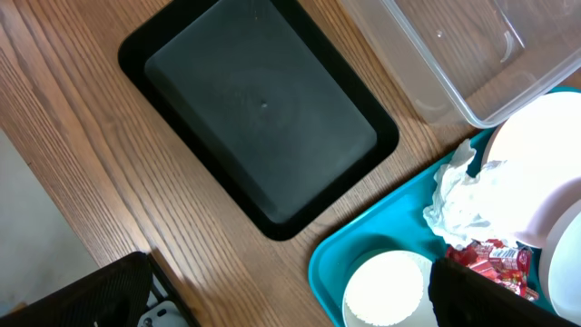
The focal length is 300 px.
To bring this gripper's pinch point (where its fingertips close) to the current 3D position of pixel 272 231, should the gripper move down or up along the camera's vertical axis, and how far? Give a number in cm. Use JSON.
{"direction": "down", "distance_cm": 4.5}

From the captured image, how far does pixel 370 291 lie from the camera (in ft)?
1.16

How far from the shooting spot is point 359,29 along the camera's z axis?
0.35 meters

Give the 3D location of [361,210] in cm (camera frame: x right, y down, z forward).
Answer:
(8.5, 5.6, 36.0)

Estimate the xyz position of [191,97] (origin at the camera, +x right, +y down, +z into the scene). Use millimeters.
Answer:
(-118, -78, 343)

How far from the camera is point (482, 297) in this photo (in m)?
0.07

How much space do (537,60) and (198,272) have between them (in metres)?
0.45

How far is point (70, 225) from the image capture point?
338mm

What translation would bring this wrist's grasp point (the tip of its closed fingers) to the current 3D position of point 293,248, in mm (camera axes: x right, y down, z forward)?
(3, 67, 261)

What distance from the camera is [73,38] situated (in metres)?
0.33

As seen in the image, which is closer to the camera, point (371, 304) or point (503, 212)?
point (503, 212)

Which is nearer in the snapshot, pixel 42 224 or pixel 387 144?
pixel 387 144

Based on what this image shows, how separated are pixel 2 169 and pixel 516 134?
652 mm

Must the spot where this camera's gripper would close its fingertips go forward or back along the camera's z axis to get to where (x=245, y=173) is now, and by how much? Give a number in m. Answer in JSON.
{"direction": "forward", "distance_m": 0.254}

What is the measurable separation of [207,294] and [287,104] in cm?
24.6

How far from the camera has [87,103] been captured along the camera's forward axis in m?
0.34

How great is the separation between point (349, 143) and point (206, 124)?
0.562 feet

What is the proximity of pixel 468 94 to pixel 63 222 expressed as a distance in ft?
1.88

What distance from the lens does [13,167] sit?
382mm

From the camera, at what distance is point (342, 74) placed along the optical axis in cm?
35.1

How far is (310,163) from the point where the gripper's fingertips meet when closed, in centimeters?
26.2

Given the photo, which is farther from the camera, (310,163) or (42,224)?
(42,224)

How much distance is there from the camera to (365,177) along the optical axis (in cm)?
35.9

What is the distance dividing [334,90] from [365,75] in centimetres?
4.2

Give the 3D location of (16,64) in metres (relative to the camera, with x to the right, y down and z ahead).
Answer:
(-0.311, -0.114, 0.330)
